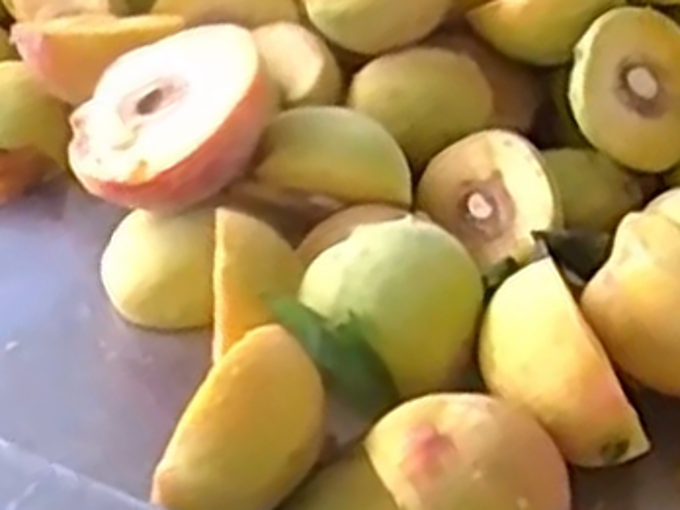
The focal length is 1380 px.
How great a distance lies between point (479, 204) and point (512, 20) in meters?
0.079

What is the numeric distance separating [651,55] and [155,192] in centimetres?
19.8

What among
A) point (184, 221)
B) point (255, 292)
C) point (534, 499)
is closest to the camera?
point (534, 499)

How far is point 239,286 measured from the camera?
430 millimetres

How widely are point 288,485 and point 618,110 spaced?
205 mm

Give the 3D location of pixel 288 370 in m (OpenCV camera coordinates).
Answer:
(-0.015, 0.033, 0.400)

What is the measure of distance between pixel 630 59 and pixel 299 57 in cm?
12.6

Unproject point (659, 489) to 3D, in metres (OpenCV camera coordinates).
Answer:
(0.104, 0.077, 0.456)

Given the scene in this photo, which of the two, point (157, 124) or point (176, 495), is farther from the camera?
point (157, 124)

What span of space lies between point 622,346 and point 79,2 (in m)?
0.272

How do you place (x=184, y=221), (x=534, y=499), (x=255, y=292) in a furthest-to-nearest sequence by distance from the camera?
(x=184, y=221)
(x=255, y=292)
(x=534, y=499)

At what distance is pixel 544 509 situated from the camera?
0.389m

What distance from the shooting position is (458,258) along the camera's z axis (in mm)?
433

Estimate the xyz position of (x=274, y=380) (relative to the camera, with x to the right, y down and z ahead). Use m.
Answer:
(-0.019, 0.035, 0.395)

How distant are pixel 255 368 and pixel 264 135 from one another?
0.393 ft

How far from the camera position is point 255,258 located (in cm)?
43.5

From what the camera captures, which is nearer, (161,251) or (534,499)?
(534,499)

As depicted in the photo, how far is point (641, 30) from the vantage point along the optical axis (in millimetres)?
520

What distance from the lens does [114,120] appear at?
1.569 ft

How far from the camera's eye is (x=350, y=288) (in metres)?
0.425

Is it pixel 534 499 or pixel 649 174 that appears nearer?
pixel 534 499

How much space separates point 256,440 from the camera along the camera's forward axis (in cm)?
38.9

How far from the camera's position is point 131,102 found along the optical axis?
482 mm
